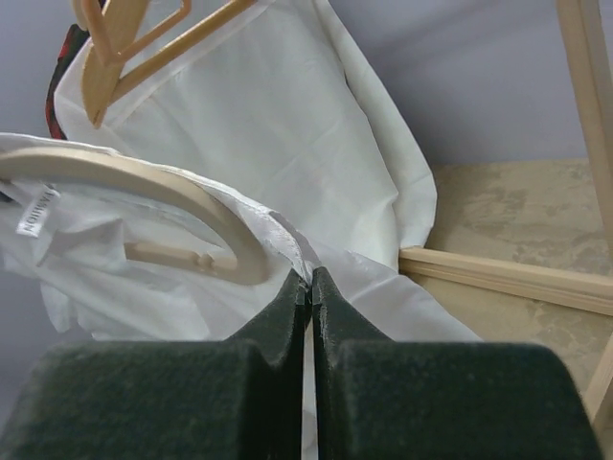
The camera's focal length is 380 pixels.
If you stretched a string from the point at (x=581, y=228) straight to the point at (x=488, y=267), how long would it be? About 5.2in
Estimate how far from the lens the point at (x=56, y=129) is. About 20.9in
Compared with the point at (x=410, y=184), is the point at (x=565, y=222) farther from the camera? No
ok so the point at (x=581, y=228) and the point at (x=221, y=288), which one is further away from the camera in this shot The point at (x=581, y=228)
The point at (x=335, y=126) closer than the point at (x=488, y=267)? No
